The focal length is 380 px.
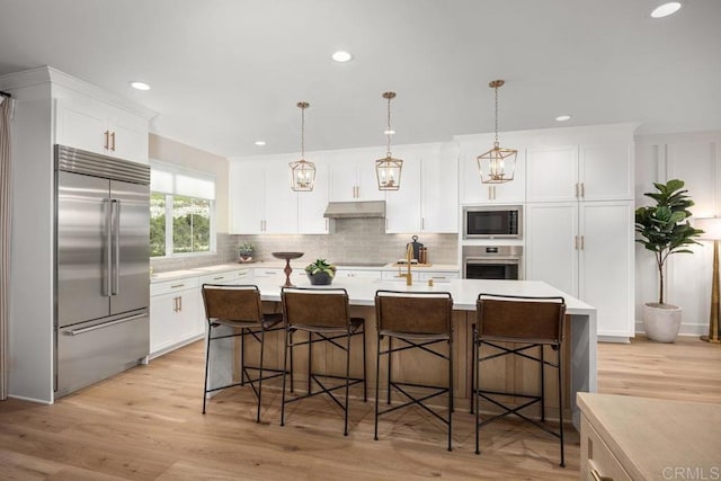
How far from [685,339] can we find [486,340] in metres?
4.10

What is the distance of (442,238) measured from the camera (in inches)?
223

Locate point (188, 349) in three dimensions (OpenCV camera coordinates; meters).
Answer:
(-2.02, 1.29, 4.43)

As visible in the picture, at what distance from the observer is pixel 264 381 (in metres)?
3.25

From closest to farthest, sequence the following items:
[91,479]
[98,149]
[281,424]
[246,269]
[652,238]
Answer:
[91,479]
[281,424]
[98,149]
[652,238]
[246,269]

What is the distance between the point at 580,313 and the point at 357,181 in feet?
12.4

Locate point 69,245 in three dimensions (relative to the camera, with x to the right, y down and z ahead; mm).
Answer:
(-2383, 37, 3080)

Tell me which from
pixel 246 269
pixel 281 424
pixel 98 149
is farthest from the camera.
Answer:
pixel 246 269

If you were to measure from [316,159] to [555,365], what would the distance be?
4309mm

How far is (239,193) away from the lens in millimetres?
6152

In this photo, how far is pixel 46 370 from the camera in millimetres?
3004

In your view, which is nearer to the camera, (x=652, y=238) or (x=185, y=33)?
(x=185, y=33)

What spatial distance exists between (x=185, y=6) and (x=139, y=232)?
2405 mm

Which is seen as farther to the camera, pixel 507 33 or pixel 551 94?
pixel 551 94

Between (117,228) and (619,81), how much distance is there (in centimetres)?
456

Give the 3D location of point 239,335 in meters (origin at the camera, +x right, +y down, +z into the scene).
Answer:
(-1.00, 0.78, 3.11)

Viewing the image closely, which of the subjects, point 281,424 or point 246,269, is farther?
point 246,269

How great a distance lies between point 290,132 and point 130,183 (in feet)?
6.06

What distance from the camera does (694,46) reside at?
8.36ft

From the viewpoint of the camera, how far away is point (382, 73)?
2936 millimetres

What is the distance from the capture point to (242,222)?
6.13m

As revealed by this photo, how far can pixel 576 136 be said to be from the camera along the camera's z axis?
4.56m

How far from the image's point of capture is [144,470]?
2141 millimetres
